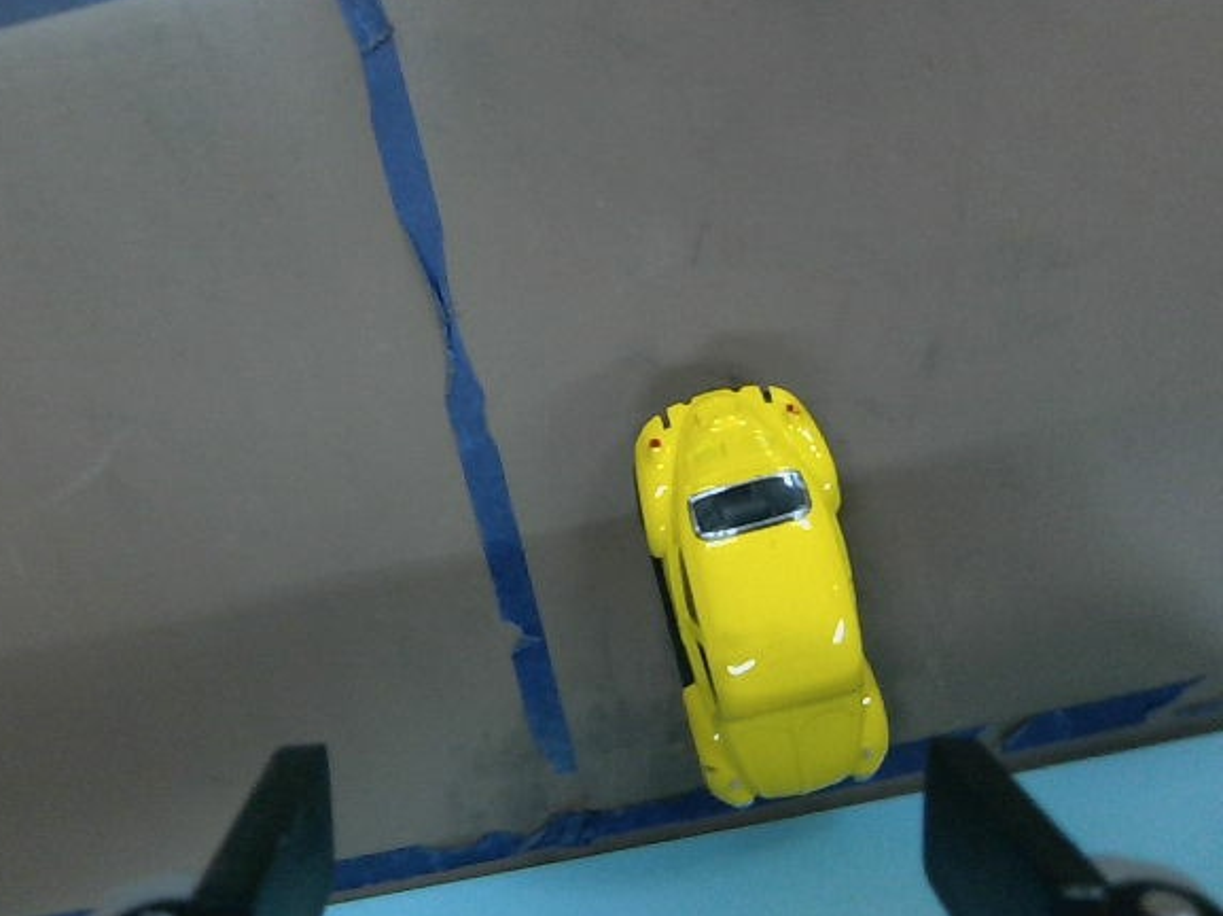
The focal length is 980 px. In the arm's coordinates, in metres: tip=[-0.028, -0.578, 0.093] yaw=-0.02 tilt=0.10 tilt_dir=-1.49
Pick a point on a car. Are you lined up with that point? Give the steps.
Car: at (736, 473)
Spot straight below the gripper: (592, 565)
Error right in the picture ≈ 0.031 m
Error up in the picture ≈ 0.032 m
Picture right, in the arm's axes = (cos(yaw), sin(yaw)) = (cos(-0.02), sin(-0.02)) = (1.000, -0.020)
Picture up, in the arm's axes = (-sin(yaw), cos(yaw)) = (0.020, 1.000)
Move = error right * picture right + error up * picture up = 0.031 * (1.000, -0.020) + 0.032 * (0.020, 1.000) = (0.032, 0.031) m
Goal = tip + move = (-0.028, -0.578) + (0.032, 0.031) = (0.004, -0.547) m
Length of the move = sqrt(0.032^2 + 0.031^2) = 0.045 m
Lined up (within 0.02 m)? 0.045 >= 0.02, so no
